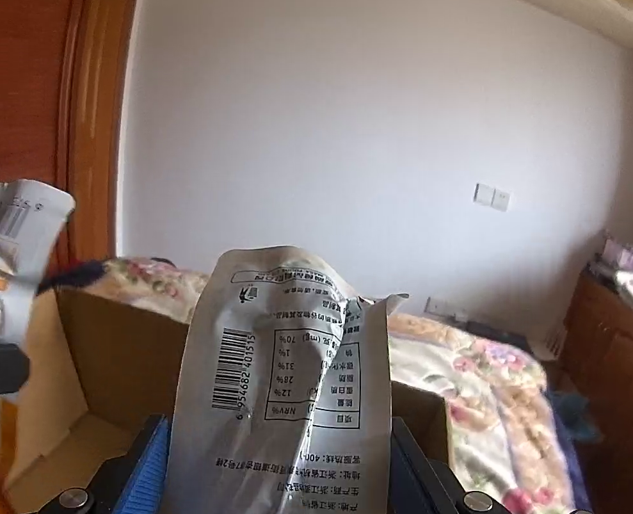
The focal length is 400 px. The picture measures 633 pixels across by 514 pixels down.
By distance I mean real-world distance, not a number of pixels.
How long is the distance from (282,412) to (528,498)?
29.86 inches

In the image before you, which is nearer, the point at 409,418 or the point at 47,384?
the point at 409,418

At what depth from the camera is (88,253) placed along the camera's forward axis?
6.005 ft

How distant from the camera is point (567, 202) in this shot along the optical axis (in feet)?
5.322

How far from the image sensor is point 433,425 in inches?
8.49

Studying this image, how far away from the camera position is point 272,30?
66.35 inches

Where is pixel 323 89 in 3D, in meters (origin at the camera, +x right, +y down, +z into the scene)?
(0.048, -0.785, 1.734)

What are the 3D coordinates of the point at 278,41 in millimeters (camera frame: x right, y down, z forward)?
(-151, -1046, 1698)

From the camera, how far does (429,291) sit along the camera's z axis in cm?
189.9

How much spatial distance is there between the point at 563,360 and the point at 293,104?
178.6 cm

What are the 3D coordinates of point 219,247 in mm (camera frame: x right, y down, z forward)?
(-514, -57, 2057)

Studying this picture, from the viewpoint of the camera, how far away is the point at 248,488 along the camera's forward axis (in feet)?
0.285

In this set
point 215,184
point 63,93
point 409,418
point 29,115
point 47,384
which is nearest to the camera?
point 409,418

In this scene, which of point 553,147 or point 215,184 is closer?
point 553,147

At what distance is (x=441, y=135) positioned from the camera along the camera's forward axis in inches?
66.42

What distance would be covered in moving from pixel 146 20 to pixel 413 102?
4.821ft

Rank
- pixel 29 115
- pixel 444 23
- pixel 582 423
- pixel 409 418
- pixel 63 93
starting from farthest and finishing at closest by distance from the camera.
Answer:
pixel 444 23 > pixel 582 423 > pixel 63 93 > pixel 29 115 > pixel 409 418

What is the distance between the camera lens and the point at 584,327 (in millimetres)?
1529

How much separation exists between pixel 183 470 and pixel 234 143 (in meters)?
1.932

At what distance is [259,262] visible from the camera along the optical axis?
0.138 meters

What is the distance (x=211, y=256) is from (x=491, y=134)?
5.076ft

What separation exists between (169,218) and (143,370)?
1947mm

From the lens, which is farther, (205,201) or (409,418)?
(205,201)
